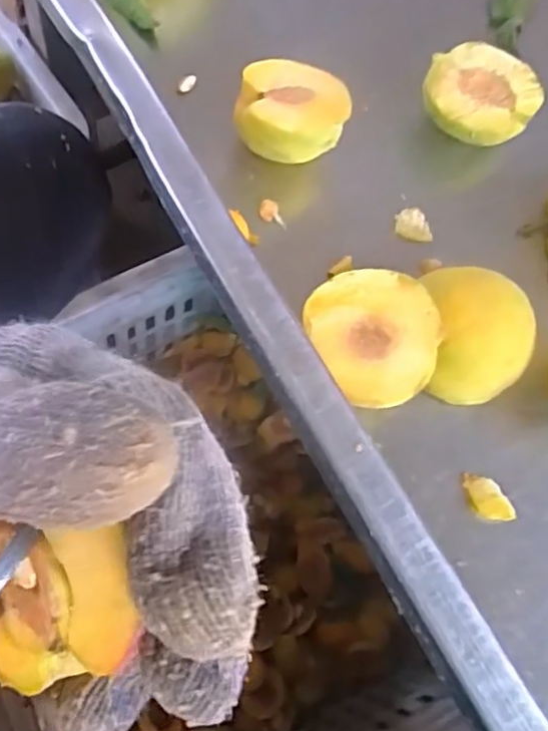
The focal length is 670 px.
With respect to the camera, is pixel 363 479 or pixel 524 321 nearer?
pixel 363 479

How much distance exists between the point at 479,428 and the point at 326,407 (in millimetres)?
100

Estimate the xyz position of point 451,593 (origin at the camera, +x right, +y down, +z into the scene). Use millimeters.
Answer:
(63, 85, 269)

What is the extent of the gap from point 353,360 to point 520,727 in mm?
151

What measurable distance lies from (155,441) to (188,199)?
8.01 inches

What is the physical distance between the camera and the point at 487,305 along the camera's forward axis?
0.332 metres

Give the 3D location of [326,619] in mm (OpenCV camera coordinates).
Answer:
(37, 210, 578)

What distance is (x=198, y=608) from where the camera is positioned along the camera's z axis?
0.128 m

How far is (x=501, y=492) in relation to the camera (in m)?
0.338

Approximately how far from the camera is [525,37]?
439mm

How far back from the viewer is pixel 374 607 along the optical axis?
0.574 meters

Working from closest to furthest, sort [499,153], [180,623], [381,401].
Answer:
[180,623] < [381,401] < [499,153]

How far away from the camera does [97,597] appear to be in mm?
146

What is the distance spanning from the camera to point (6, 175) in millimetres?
332

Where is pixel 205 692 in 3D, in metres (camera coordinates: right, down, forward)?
(-0.015, 0.069, 0.141)

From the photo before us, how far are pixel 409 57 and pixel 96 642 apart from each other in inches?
15.25

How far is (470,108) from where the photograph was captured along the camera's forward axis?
38.2 cm

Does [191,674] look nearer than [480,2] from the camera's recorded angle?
Yes

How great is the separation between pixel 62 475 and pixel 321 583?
1.630 feet

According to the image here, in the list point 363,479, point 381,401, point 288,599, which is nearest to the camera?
point 363,479

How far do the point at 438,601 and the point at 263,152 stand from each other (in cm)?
23.4

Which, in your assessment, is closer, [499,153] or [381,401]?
[381,401]

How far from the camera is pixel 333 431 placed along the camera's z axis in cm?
28.2
